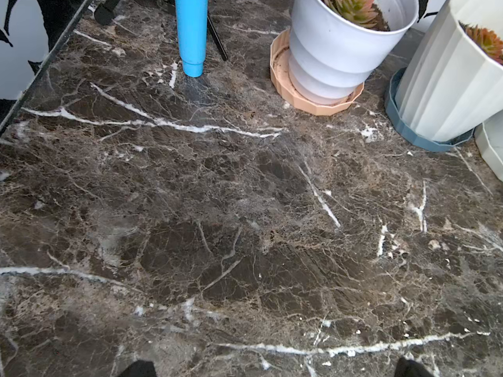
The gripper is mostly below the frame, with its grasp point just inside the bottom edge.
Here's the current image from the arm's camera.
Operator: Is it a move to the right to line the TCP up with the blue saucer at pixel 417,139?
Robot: yes
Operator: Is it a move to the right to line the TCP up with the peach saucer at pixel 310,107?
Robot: yes
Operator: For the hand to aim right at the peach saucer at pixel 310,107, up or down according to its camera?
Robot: up
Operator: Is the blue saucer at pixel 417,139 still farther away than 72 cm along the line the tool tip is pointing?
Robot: no
